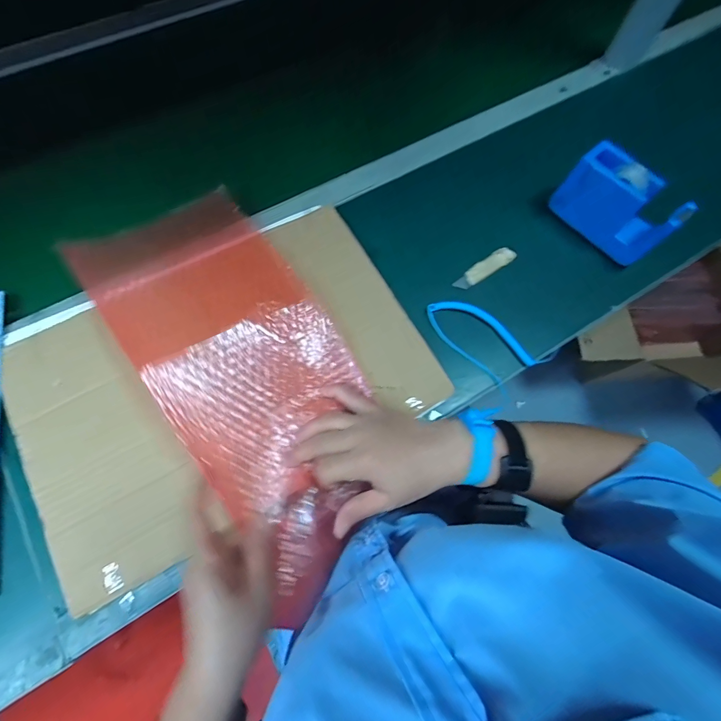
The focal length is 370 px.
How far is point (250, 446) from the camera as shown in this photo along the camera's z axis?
0.35 m

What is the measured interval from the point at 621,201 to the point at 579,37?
49.7cm

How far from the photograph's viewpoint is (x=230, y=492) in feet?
1.08

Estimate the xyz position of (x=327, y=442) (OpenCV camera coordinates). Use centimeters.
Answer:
(-3.0, 7.5, 33.7)

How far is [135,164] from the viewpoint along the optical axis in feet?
1.78

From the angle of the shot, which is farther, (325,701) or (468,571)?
(468,571)

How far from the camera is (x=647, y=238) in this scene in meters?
0.45

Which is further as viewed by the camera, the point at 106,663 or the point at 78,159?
the point at 106,663

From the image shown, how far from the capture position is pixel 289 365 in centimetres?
38.1

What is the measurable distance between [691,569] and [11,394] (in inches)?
22.76

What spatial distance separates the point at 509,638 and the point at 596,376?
1.17m

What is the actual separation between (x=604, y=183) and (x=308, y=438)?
0.43 m

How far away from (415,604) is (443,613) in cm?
1.9

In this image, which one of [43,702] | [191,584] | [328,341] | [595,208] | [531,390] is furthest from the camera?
[531,390]

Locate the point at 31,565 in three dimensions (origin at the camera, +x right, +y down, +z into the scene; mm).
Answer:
(-302, 188, 336)

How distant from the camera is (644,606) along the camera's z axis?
195mm

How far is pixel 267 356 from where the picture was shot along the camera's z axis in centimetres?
37.3

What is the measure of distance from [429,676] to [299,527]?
0.531 ft

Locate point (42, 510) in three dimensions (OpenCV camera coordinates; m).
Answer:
(-0.299, 0.141, 0.345)

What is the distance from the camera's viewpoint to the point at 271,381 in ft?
1.22

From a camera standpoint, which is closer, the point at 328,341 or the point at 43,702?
the point at 328,341

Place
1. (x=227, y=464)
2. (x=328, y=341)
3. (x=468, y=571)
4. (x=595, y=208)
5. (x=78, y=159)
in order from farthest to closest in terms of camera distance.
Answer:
1. (x=78, y=159)
2. (x=595, y=208)
3. (x=328, y=341)
4. (x=227, y=464)
5. (x=468, y=571)

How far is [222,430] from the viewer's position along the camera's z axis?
1.129 feet
